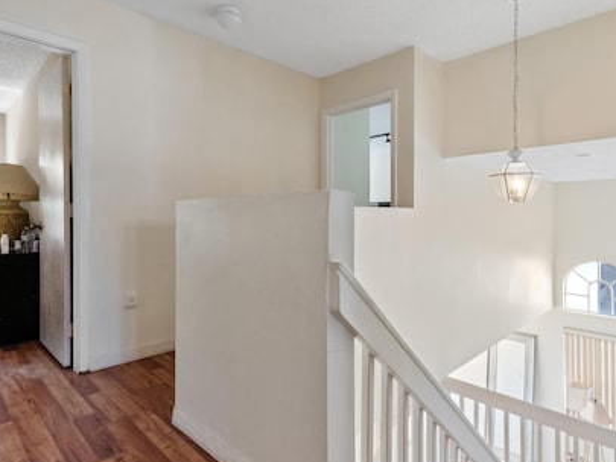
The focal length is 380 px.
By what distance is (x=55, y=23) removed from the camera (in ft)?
8.01

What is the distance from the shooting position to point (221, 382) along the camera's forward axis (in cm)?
176

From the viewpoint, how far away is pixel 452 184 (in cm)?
371

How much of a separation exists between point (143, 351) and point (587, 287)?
638cm

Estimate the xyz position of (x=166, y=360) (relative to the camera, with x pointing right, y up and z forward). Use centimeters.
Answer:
(-105, -96, 283)

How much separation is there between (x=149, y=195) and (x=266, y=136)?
4.23ft

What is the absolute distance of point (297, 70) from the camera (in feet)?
12.6

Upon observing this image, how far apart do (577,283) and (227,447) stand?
20.7ft

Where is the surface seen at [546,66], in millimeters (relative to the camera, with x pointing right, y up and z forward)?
(1901, 1315, 2941)

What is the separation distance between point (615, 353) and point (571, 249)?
1594 mm

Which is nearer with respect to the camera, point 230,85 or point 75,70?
point 75,70

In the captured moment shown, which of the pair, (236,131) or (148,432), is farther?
(236,131)

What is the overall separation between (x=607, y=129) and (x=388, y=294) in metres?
1.98

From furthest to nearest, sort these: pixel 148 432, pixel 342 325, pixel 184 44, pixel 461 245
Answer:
1. pixel 461 245
2. pixel 184 44
3. pixel 148 432
4. pixel 342 325

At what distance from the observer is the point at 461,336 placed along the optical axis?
3.71 meters

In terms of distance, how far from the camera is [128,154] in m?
2.77

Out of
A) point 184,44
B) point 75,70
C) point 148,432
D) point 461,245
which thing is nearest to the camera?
point 148,432

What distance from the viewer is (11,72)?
3896 millimetres

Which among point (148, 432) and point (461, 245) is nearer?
point (148, 432)

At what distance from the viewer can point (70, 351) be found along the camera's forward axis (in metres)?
2.63

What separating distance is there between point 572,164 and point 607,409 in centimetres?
416

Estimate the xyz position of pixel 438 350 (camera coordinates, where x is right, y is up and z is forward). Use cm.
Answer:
(119, -108, 343)

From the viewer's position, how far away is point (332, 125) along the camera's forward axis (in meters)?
4.11
